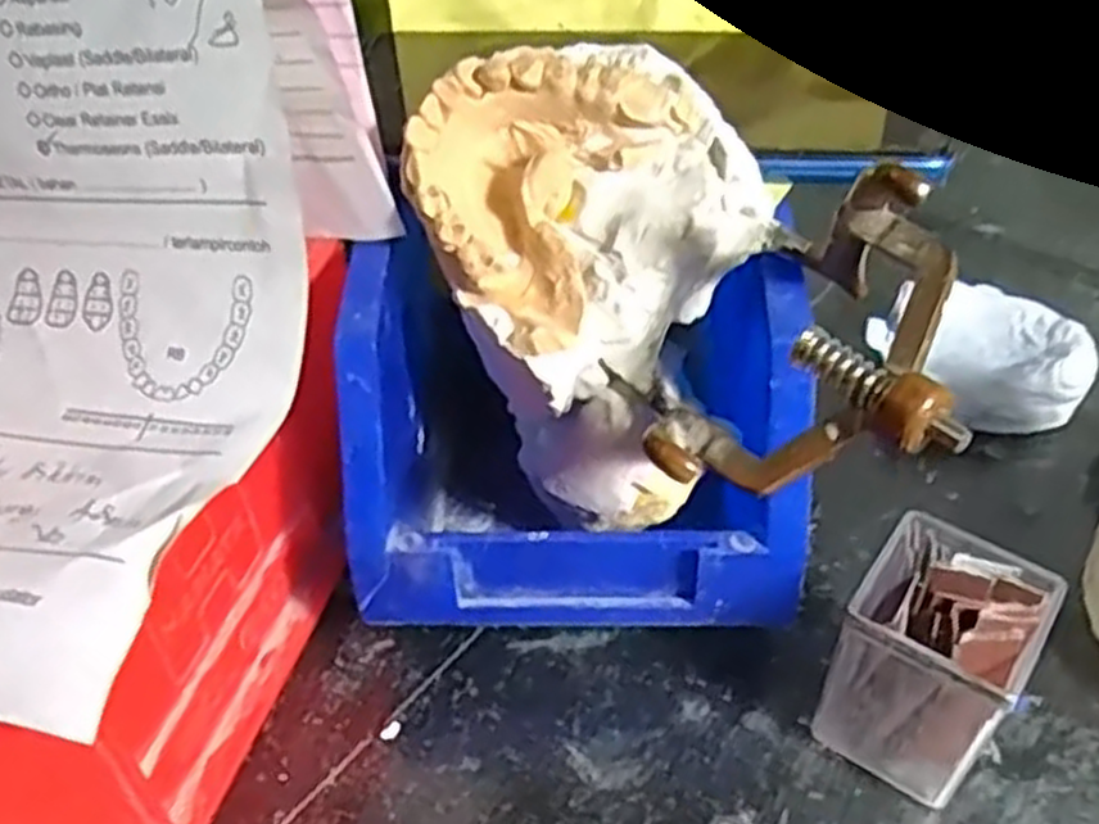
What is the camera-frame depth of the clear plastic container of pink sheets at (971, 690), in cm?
21.5
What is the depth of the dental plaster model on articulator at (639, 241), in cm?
21.6
